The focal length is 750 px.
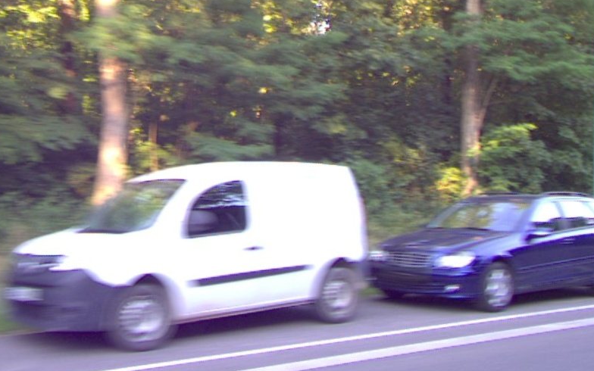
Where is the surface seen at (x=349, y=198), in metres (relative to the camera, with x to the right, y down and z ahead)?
(0.58, 0.15, 9.26)

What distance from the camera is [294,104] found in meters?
18.3

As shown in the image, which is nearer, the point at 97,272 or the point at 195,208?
the point at 97,272

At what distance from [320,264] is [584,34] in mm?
21462

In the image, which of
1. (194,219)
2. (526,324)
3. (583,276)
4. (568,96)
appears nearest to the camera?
(194,219)

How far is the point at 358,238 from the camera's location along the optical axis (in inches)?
370

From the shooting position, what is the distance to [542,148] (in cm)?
2517

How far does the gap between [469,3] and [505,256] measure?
48.1 feet

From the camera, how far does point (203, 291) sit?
7.49 metres

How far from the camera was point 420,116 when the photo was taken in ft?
78.2

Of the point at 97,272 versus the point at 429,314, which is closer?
the point at 97,272

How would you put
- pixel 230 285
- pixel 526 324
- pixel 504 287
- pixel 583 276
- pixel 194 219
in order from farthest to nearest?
1. pixel 583 276
2. pixel 504 287
3. pixel 526 324
4. pixel 230 285
5. pixel 194 219

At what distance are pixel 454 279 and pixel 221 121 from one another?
11212 millimetres

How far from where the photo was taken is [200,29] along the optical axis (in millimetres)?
16114

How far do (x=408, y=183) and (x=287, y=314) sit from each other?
14815mm

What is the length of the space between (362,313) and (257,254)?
2011mm

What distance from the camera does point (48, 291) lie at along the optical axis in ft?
22.2

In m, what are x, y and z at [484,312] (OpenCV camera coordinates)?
(2.13, 1.44, 9.57)

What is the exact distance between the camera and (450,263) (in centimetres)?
990

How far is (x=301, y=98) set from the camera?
20861mm

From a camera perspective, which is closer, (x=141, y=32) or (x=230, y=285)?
(x=230, y=285)

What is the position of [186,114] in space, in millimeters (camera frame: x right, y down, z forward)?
(-2743, -1694, 18460)

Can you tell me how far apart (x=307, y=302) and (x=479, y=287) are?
2.36m
